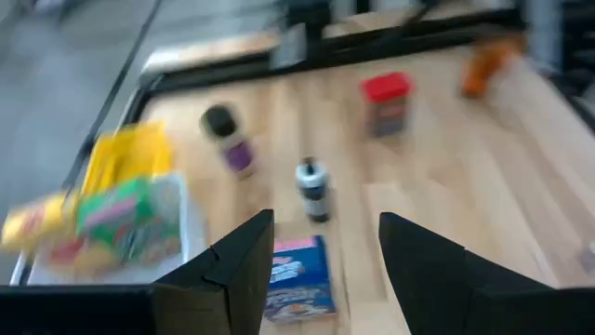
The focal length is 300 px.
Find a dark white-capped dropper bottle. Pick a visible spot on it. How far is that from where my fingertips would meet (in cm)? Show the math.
Where the fingertips would meet: pixel (328, 223), depth ≈ 11.0 cm
Dark white-capped dropper bottle: pixel (310, 172), depth ≈ 33.0 cm
Forward = object depth − fingertip depth = 33.0 − 11.0 = 22.0 cm
Right of the fingertips ≈ 0.2 cm
Down from the fingertips ≈ -1.7 cm
Distance = √(forward² + right² + down²) = √(22.0² + 0.2² + (-1.7)²) = 22.1 cm
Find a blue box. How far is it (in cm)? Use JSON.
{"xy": [300, 294], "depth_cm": 25.0}
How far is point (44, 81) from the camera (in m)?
2.468
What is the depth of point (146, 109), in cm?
61.0
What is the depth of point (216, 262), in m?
0.067
